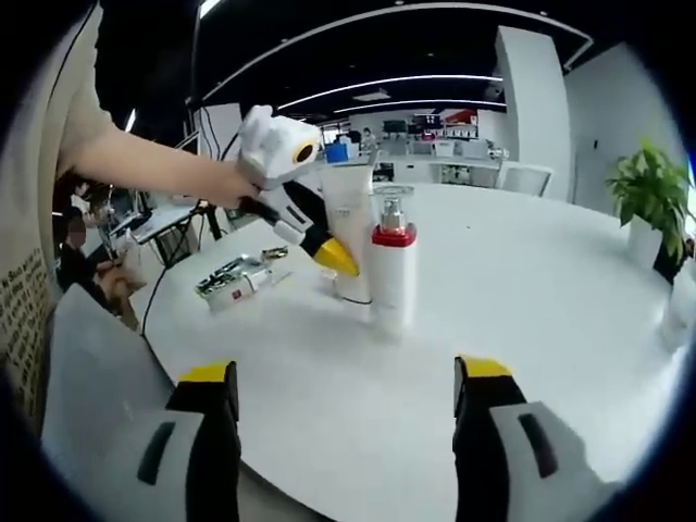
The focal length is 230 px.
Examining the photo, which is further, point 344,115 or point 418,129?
point 344,115

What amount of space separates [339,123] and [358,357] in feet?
20.424

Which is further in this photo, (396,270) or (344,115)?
(344,115)

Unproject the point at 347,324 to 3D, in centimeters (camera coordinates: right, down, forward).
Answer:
(0.3, 8.2, 28.9)

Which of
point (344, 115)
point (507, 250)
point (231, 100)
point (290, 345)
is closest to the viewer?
point (290, 345)

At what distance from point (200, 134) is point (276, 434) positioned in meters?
0.771

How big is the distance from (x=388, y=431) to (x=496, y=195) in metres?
0.982

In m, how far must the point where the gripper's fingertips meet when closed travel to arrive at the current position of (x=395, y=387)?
0.105

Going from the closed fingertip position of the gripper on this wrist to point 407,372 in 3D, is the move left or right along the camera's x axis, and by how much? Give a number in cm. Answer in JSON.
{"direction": "right", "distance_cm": 5.3}

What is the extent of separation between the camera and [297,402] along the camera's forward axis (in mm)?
193

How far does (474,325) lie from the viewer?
247mm

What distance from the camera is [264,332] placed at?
29.1 cm

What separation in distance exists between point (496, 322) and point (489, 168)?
7.641 ft

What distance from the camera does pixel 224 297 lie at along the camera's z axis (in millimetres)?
347

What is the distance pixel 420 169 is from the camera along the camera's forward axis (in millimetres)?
2189

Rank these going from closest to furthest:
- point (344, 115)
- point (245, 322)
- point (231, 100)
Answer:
point (245, 322) → point (231, 100) → point (344, 115)

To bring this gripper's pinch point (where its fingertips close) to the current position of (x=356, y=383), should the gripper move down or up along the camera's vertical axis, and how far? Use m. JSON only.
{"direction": "down", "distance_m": 0.068}

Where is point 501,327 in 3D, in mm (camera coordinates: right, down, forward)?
(199, 85, 232)

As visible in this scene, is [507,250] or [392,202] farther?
[507,250]

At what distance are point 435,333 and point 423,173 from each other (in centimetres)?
230.8

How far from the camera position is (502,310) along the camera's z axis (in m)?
0.257

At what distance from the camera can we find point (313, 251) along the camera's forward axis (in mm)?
236

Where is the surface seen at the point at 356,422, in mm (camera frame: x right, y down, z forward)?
(10, 145, 169)

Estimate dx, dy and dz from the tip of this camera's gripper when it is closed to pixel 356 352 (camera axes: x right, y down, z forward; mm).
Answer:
(1, 49, 118)

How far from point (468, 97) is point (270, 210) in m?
6.195

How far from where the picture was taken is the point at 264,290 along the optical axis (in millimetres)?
384

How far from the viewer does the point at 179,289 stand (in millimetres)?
421
